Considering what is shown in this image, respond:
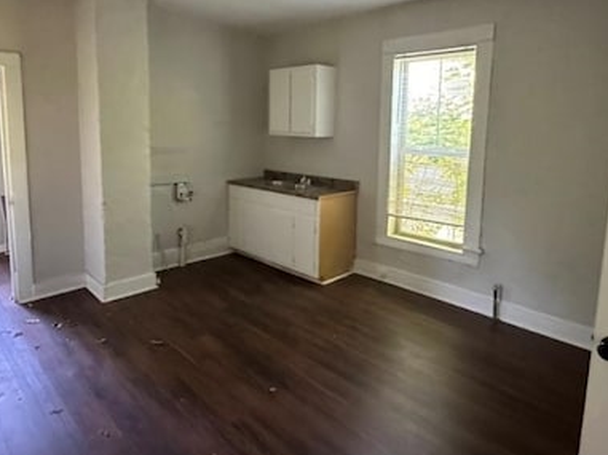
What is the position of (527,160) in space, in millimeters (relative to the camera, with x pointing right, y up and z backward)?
(1671, 523, -3172)

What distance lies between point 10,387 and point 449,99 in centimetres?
368

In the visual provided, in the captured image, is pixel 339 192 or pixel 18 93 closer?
pixel 18 93

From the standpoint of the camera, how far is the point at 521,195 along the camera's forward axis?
10.7 feet

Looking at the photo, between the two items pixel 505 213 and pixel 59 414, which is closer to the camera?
pixel 59 414

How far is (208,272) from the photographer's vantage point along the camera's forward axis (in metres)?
4.46

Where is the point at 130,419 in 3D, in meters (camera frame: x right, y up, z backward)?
(-0.91, -0.97, -2.35)

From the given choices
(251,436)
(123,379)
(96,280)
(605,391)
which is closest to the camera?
(605,391)

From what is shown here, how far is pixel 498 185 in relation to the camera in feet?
11.0

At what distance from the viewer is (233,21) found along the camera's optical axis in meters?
4.28

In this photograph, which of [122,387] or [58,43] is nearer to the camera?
[122,387]

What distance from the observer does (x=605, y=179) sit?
9.31 feet

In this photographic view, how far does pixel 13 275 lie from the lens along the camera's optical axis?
11.7 ft

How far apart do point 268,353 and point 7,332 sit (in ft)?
6.25

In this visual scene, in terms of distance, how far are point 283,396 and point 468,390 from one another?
1.09 meters

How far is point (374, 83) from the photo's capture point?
3.94 meters

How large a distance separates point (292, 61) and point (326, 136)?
996 millimetres

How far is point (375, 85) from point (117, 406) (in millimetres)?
3247

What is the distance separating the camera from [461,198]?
3619 mm

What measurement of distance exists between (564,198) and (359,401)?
200cm

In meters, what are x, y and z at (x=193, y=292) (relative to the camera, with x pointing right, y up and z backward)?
(-1.00, -0.56, -3.93)

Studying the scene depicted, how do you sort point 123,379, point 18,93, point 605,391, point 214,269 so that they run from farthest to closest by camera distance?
1. point 214,269
2. point 18,93
3. point 123,379
4. point 605,391

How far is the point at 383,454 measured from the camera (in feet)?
7.11
